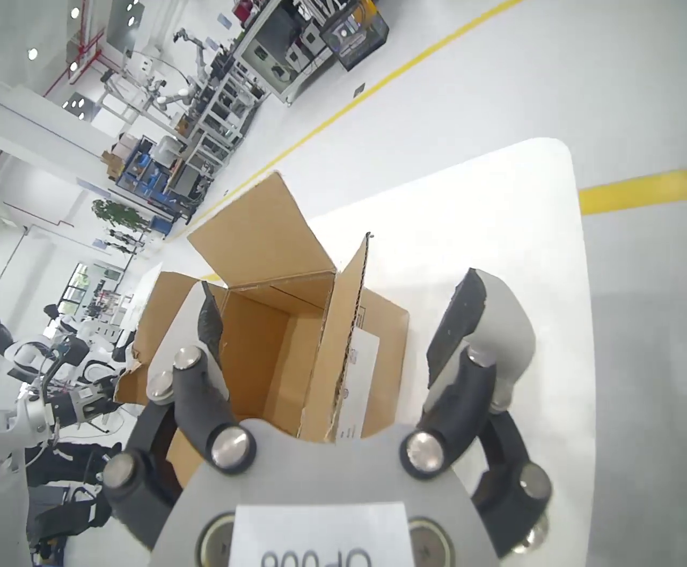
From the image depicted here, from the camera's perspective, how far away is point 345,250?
545 mm

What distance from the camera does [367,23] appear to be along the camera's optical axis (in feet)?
6.826

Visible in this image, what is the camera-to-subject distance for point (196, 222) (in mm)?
4646

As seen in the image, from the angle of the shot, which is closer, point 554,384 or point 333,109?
point 554,384

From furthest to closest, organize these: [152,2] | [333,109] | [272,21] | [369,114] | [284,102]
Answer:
[152,2], [284,102], [272,21], [333,109], [369,114]

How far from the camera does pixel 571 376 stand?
230 millimetres

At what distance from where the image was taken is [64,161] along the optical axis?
15.588ft

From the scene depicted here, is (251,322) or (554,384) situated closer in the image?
(554,384)

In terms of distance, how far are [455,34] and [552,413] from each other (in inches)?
86.45

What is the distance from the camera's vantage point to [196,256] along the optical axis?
370.8cm

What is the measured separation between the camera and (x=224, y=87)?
177.91 inches

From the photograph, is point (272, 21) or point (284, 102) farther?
point (284, 102)

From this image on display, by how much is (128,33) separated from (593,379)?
884.5 centimetres

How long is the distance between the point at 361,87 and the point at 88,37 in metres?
7.705

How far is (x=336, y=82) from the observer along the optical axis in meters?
2.566

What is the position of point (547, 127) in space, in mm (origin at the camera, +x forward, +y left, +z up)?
(928, -838, 569)

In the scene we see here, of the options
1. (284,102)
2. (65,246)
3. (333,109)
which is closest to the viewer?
(333,109)

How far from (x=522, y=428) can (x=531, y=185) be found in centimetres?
29.1

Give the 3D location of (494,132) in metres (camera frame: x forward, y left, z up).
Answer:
(1.088, -0.718, 0.624)

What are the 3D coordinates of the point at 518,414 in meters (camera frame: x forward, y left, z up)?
(0.248, -0.190, -0.143)

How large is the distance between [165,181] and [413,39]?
543.2 centimetres

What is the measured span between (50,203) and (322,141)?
7485 mm

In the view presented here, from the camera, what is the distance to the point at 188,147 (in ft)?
15.855
